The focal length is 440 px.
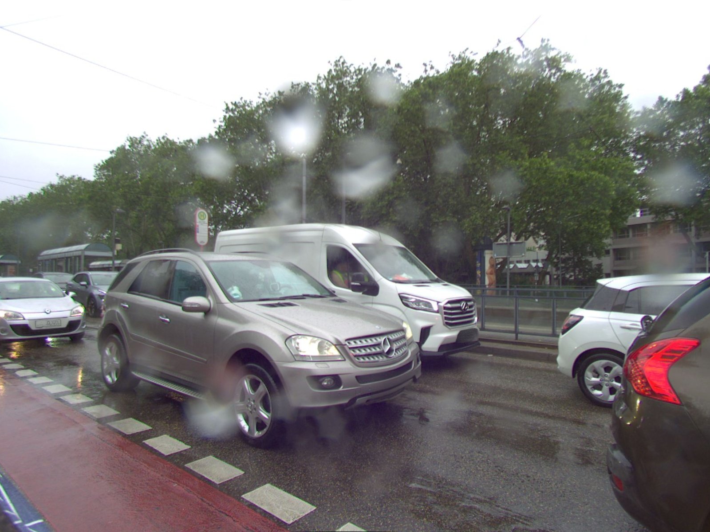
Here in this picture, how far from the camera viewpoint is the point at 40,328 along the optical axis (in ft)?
29.5

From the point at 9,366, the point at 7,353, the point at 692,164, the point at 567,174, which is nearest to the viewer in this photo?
the point at 9,366

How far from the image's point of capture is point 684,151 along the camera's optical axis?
42209 mm

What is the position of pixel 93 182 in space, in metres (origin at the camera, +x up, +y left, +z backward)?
(12.76, 41.16, -69.10)

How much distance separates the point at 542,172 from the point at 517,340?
946 inches

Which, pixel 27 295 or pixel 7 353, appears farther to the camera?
pixel 27 295

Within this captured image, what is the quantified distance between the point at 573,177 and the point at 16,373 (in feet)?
104

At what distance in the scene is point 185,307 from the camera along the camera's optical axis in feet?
13.8

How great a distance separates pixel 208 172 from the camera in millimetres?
43917

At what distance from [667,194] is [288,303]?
4795 cm

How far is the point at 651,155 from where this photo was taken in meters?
43.0

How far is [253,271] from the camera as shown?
5.59m

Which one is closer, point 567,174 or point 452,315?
point 452,315

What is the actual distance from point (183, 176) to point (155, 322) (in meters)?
62.5

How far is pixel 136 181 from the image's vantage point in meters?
62.1

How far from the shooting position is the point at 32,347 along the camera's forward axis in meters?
9.00

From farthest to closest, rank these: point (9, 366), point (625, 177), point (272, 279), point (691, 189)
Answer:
1. point (691, 189)
2. point (625, 177)
3. point (9, 366)
4. point (272, 279)

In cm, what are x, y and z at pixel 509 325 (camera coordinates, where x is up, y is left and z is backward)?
(-141, -376, -1085)

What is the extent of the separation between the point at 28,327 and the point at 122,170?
61.1 metres

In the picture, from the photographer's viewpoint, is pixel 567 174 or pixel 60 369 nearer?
pixel 60 369

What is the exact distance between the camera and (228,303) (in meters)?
4.19

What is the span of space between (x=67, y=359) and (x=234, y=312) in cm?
571

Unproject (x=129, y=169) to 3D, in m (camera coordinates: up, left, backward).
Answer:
(13.32, 31.90, -62.11)
